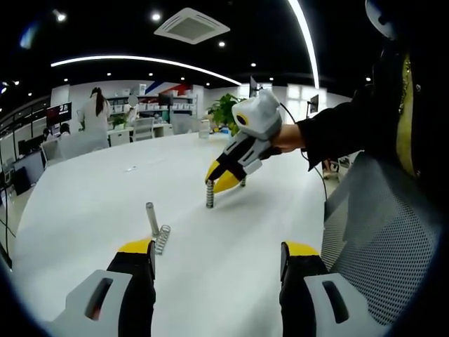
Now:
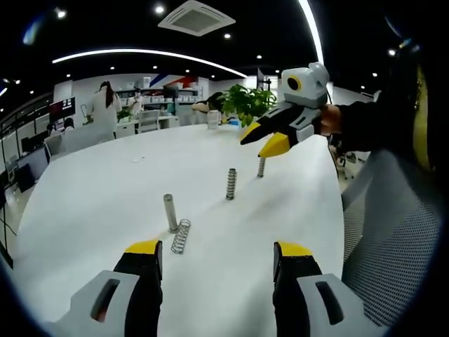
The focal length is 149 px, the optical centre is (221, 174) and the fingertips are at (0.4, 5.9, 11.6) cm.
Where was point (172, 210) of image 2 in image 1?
[153, 216]
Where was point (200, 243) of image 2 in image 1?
[180, 246]
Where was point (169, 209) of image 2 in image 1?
[151, 216]
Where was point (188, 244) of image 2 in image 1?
[167, 247]
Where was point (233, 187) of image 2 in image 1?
[213, 196]
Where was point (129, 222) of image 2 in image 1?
[119, 226]
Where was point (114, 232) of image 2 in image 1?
[107, 235]
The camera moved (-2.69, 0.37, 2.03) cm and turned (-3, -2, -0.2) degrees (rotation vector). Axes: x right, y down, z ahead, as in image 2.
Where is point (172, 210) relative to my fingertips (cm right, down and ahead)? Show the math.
Same point in image 1: (153, 216)
Lens distortion: too large to triangulate
Depth: about 17.6 cm
Right of the camera: about -6.2 cm
Down from the camera: about 4.5 cm
From the fingertips = (right, down, depth) - fingertips = (-6.2, 4.5, 17.6) - (0.4, 5.9, 11.6) = (-6.6, -1.4, 6.0) cm
Would the fingertips close on that exact spot? no
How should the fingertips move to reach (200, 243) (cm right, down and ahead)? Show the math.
Same point in image 1: (180, 246)
Lens distortion: too large to triangulate
Depth: about 17.8 cm
Right of the camera: about -2.7 cm
Down from the camera: about 9.0 cm
From the fingertips = (right, down, depth) - fingertips = (-2.7, 9.0, 17.8) - (0.4, 5.9, 11.6) = (-3.1, 3.1, 6.2) cm
Would the fingertips close on that exact spot? no
